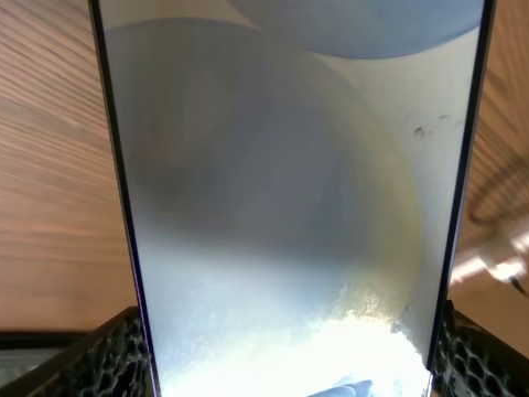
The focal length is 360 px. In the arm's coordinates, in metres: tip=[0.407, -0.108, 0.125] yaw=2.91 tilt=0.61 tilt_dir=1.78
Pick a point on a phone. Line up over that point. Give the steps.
Phone: at (292, 105)
Where the gripper would land: (293, 326)
Gap right in the image ≈ 0.008 m
Gap up in the image ≈ 0.048 m
Image right, in the arm's axes = (cos(yaw), sin(yaw)) = (cos(2.91), sin(2.91)) = (-0.973, 0.230)
Image up, in the arm's axes = (-sin(yaw), cos(yaw)) = (-0.230, -0.973)
Move = gap right × image right + gap up × image up = 0.008 × (-0.973, 0.230) + 0.048 × (-0.230, -0.973) = (-0.019, -0.045) m
Goal = tip + move = (0.407, -0.108) + (-0.019, -0.045) = (0.388, -0.153) m
Length of the move = √((-0.019)² + (-0.045)²) = 0.049 m
Lined up to begin with (within 0.02 m)? 0.049 ≥ 0.02, so no
